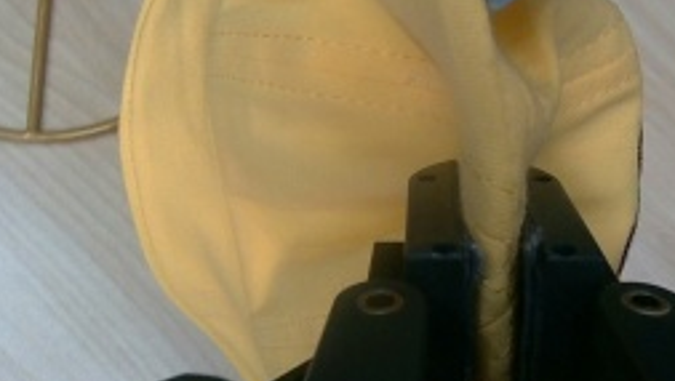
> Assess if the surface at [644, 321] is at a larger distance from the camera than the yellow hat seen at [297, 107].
No
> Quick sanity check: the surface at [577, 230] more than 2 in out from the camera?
Yes
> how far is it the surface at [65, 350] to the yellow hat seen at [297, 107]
178 mm
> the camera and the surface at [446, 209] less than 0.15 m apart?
Yes
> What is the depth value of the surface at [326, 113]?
147 mm
